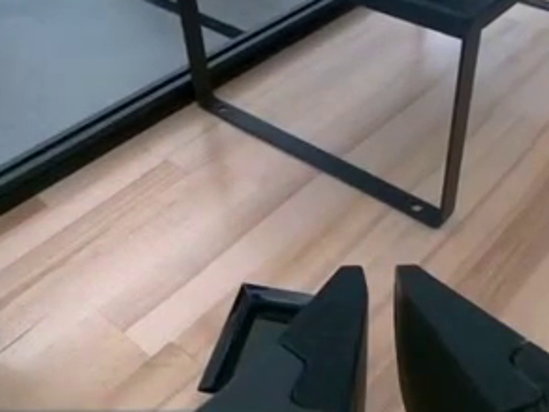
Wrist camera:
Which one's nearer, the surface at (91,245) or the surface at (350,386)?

The surface at (350,386).

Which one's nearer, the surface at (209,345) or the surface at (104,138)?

The surface at (209,345).

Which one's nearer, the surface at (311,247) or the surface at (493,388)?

The surface at (493,388).

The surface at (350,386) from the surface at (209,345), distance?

Roughly 24.8 cm.

